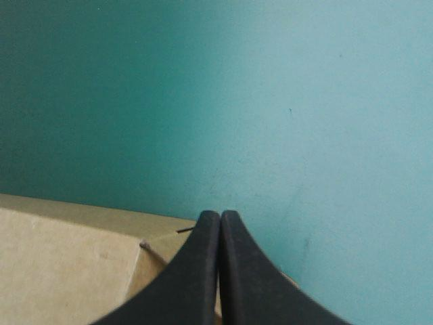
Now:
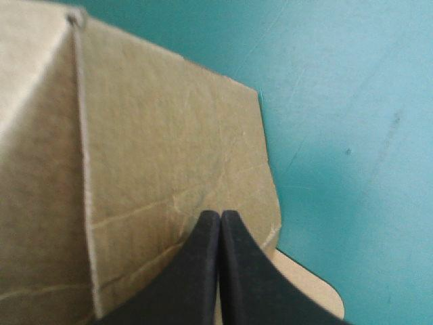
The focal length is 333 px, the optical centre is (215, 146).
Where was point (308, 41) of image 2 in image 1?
[242, 188]
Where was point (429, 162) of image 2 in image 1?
[326, 267]
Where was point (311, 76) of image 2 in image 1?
[246, 211]
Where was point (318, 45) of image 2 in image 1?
[248, 191]
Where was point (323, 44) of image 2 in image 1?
[251, 190]
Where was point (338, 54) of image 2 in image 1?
[261, 197]
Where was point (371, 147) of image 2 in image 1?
[290, 259]
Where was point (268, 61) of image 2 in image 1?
[216, 201]
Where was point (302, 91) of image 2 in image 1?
hidden
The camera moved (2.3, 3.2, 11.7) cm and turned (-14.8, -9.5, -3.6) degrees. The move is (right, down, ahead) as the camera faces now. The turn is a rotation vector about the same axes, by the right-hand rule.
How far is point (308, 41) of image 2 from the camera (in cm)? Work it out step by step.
Same point in image 1: (242, 188)
Lens distortion: small
Without the rotation = (242, 188) rotated by (14.8, 9.5, 3.6) degrees = (299, 105)
Parallax in y = 105 - 41 = 64 px
Pixels from centre = 105 - 146 = -41 px
Depth = (focal length * move down - pixels from centre * move ahead) / parallax = (333 * 3.2 - (-41) * 11.7) / 64 = (1065.6 - (-479.7)) / 64 = 1545.3 / 64 = 24.1 cm
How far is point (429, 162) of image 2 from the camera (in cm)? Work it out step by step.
Same point in image 1: (326, 267)
Lens distortion: small
Without the rotation = (326, 267) rotated by (14.8, 9.5, 3.6) degrees = (377, 189)
Parallax in x = 377 - 429 = -52 px
Pixels from centre = 377 - 215 = 162 px
Depth = (focal length * move right - pixels from centre * move ahead) / parallax = (333 * 2.3 - 162 * 11.7) / (-52) = (765.9 - 1895.4) / (-52) = -1129.5 / (-52) = 21.7 cm
